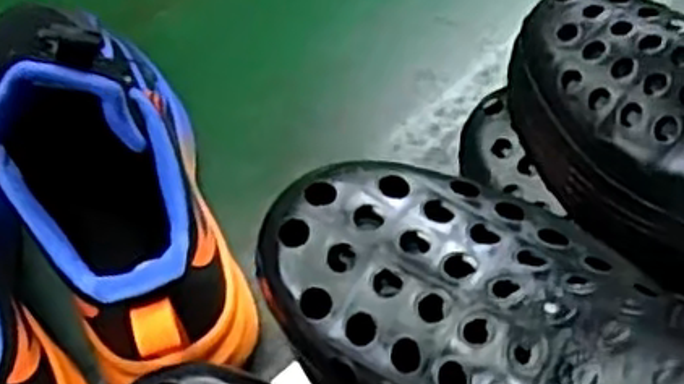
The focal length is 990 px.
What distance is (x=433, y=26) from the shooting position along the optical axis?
0.62m

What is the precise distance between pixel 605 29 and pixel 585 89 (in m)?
0.03

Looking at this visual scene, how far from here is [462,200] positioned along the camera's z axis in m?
0.31

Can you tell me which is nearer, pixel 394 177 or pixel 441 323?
pixel 441 323

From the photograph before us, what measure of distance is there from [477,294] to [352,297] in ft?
0.12

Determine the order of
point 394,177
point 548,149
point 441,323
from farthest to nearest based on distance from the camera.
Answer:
point 548,149
point 394,177
point 441,323

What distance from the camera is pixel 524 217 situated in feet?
1.02

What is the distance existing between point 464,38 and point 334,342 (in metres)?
0.36

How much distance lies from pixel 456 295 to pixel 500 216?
0.119 feet

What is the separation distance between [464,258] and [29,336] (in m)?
0.23

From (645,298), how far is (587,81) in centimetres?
13.7

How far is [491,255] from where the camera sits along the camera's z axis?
295 millimetres

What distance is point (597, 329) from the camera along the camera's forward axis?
262mm

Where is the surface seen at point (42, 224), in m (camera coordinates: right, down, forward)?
(-0.130, 0.014, 0.435)

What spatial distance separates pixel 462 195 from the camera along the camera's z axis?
12.36 inches

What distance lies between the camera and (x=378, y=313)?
0.29m

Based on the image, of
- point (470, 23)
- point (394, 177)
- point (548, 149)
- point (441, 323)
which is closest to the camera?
point (441, 323)

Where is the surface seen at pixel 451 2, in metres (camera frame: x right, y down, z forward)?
(0.069, -0.120, 0.631)

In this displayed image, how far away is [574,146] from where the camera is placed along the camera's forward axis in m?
0.40

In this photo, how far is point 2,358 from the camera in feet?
1.33

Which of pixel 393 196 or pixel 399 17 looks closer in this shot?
pixel 393 196

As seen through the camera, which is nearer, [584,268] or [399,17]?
[584,268]

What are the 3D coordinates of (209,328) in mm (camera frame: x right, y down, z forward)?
(-61, 63, 455)
